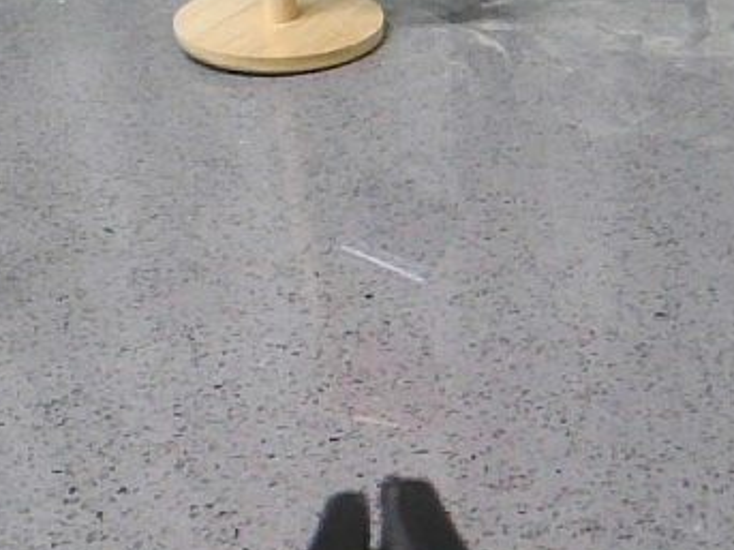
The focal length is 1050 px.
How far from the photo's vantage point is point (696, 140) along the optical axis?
19.87 inches

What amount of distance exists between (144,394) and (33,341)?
0.06 meters

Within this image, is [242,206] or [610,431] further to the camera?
[242,206]

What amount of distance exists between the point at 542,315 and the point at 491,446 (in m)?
0.07

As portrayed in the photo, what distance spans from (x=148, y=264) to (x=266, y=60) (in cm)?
20.1

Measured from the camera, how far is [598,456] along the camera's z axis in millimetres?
320

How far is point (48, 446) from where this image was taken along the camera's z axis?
333mm

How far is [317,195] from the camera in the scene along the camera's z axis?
1.546 feet

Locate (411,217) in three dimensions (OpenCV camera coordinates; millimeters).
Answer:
(19, -25, 451)

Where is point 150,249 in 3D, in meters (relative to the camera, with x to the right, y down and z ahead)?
(-0.089, -0.011, 0.436)

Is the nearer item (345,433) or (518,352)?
(345,433)

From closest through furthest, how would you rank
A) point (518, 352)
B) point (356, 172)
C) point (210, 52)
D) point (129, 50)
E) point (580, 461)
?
1. point (580, 461)
2. point (518, 352)
3. point (356, 172)
4. point (210, 52)
5. point (129, 50)

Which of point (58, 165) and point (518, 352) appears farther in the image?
point (58, 165)

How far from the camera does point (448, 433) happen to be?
0.33 meters

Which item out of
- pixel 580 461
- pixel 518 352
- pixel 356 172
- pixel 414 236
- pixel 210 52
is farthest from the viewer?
pixel 210 52

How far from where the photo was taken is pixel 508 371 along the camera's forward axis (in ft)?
1.17

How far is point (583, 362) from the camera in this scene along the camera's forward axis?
360mm

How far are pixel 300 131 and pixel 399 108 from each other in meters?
0.06

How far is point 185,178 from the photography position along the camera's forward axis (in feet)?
1.61

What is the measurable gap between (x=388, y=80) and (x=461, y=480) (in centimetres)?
31.9

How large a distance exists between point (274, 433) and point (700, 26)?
42.8cm

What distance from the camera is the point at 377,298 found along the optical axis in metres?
0.40

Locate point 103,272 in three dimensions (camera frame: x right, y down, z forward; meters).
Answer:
(-0.105, -0.001, 0.421)
